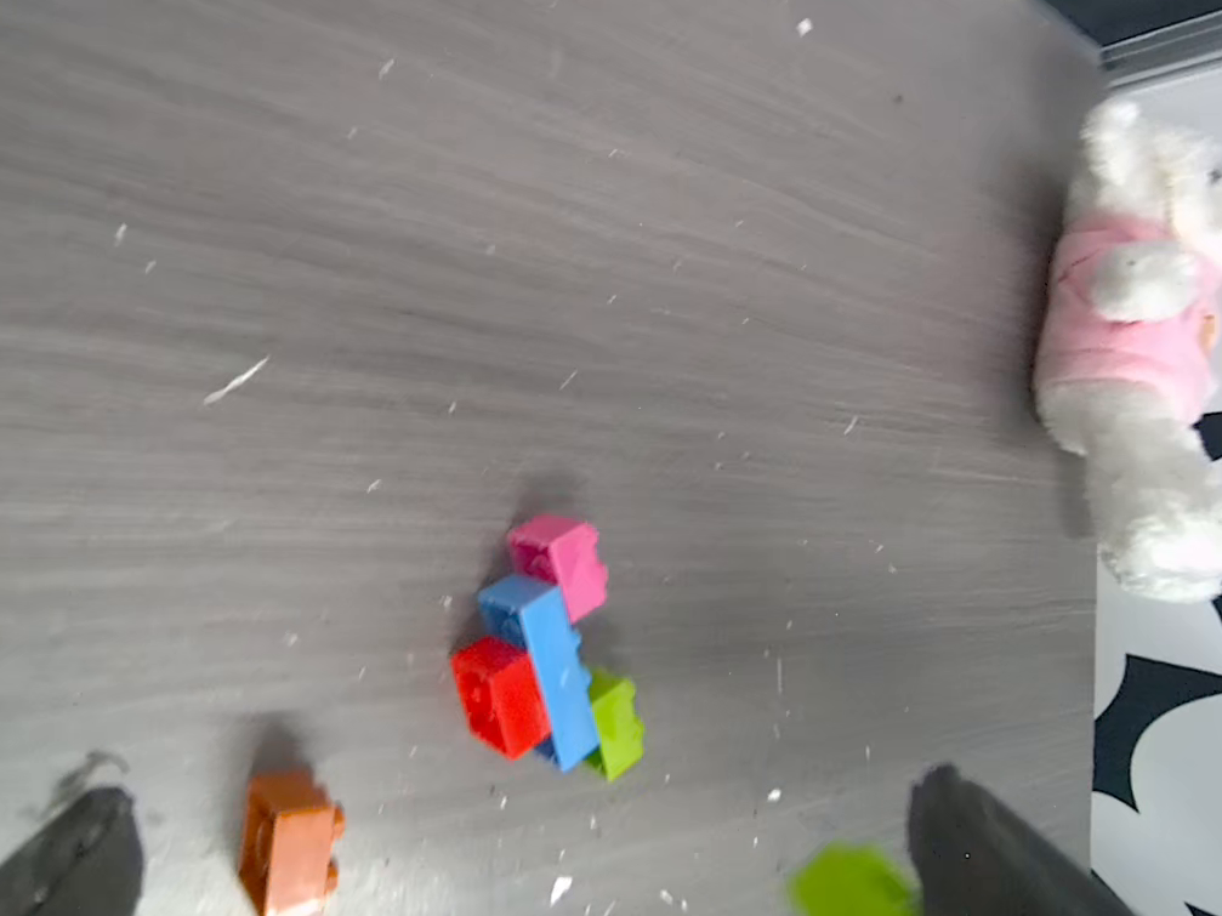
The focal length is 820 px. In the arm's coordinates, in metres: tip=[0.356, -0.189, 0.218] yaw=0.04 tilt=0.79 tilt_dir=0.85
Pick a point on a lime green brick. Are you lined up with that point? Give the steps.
Lime green brick: pixel (612, 692)
Going straight down, the gripper lands at: (154, 588)
Gap right in the picture ≈ 0.163 m
Gap up in the picture ≈ -0.050 m
Picture right, in the arm's axes = (cos(yaw), sin(yaw)) = (cos(0.04), sin(0.04)) = (0.999, 0.040)
Picture up, in the arm's axes = (-sin(yaw), cos(yaw)) = (-0.040, 0.999)
Move = gap right × picture right + gap up × picture up = 0.163 × (0.999, 0.040) + (-0.050) × (-0.040, 0.999) = (0.165, -0.043) m
Target = tip + move = (0.356, -0.189) + (0.165, -0.043) = (0.521, -0.232) m
Distance to move = √(0.165² + (-0.043)²) = 0.171 m
Lined up (within 0.02 m)? 0.171 ≥ 0.02, so no
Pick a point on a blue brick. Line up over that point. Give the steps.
Blue brick: pixel (523, 610)
Going straight down, the gripper lands at: (154, 588)
Gap right in the picture ≈ 0.121 m
Gap up in the picture ≈ -0.016 m
Picture right, in the arm's axes = (cos(yaw), sin(yaw)) = (cos(0.04), sin(0.04)) = (0.999, 0.040)
Picture up, in the arm's axes = (-sin(yaw), cos(yaw)) = (-0.040, 0.999)
Move = gap right × picture right + gap up × picture up = 0.121 × (0.999, 0.040) + (-0.016) × (-0.040, 0.999) = (0.122, -0.011) m
Target = tip + move = (0.356, -0.189) + (0.122, -0.011) = (0.478, -0.200) m
Distance to move = √(0.122² + (-0.011)²) = 0.122 m
Lined up to begin with (within 0.02 m)? 0.122 ≥ 0.02, so no
